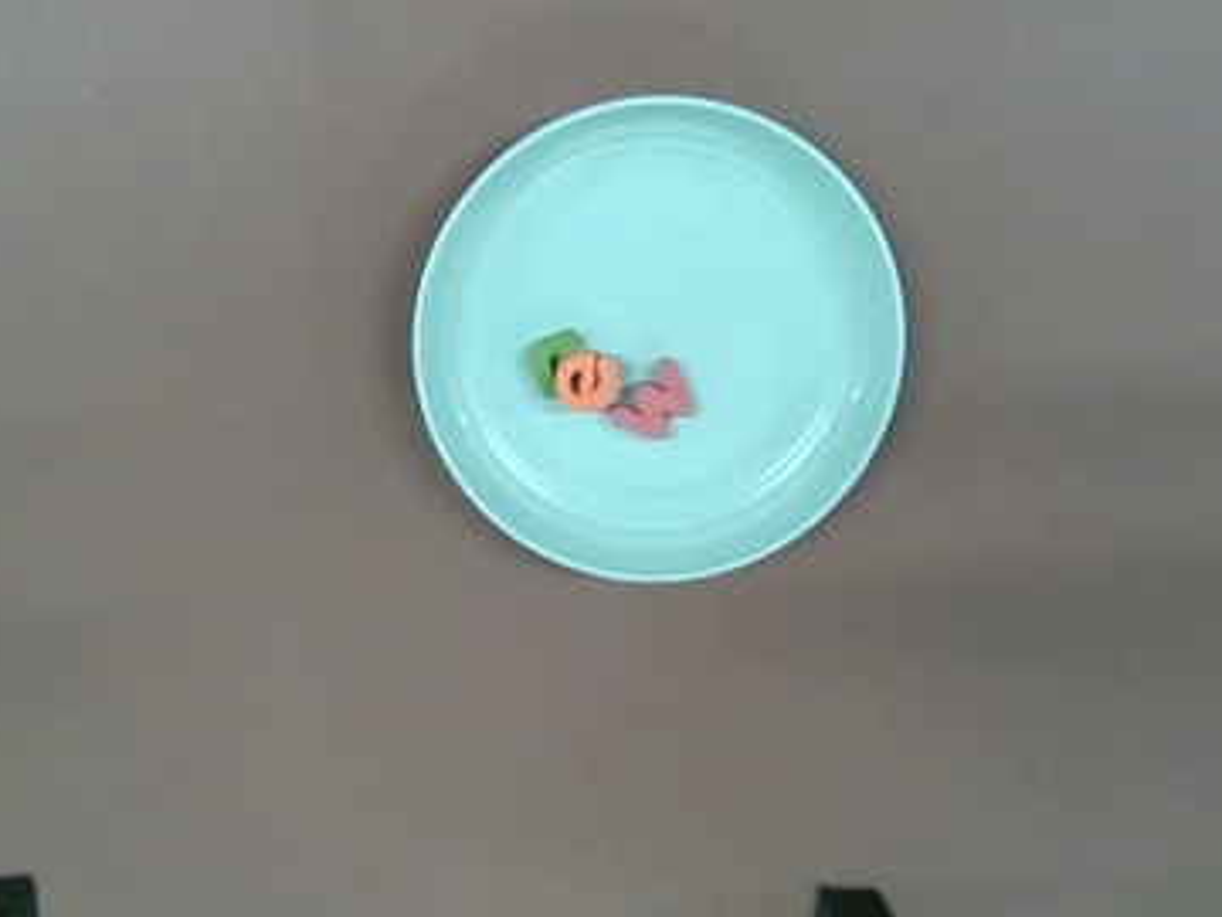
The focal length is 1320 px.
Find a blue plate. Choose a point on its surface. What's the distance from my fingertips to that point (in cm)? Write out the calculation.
Where the fingertips would meet: at (437, 915), depth ≈ 16.4 cm
Blue plate: at (677, 229), depth ≈ 53.6 cm
Forward = object depth - fingertip depth = 53.6 - 16.4 = 37.2 cm
Right of the fingertips ≈ 7.3 cm
Down from the fingertips ≈ -14.4 cm
Total distance = sqrt(forward^2 + right^2 + down^2) = sqrt(37.2^2 + 7.3^2 + (-14.4)^2) = 40.6 cm
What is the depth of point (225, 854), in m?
0.61
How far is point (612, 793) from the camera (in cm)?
60.2
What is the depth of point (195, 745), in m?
0.60
